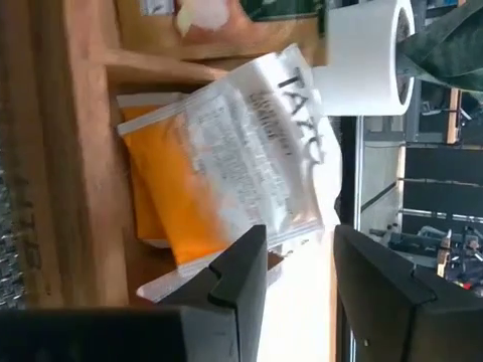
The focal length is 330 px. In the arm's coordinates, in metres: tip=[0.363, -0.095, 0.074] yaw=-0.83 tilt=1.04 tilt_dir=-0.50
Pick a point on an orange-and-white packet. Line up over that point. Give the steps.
Orange-and-white packet: at (218, 160)
Where the gripper would land: (233, 226)
Error right in the image ≈ -0.008 m
Error up in the image ≈ 0.026 m
Image right, in the arm's axes = (cos(yaw), sin(yaw)) = (cos(-0.83), sin(-0.83)) = (0.675, -0.738)
Image up, in the arm's axes = (-sin(yaw), cos(yaw)) = (0.738, 0.675)
Move = error right × image right + error up × image up = -0.008 × (0.675, -0.738) + 0.026 × (0.738, 0.675) = (0.014, 0.023) m
Target = tip + move = (0.363, -0.095) + (0.014, 0.023) = (0.377, -0.072) m
Distance to move = √(0.014² + 0.023²) = 0.027 m
Lined up before moving (within 0.02 m)? 0.027 ≥ 0.02, so no
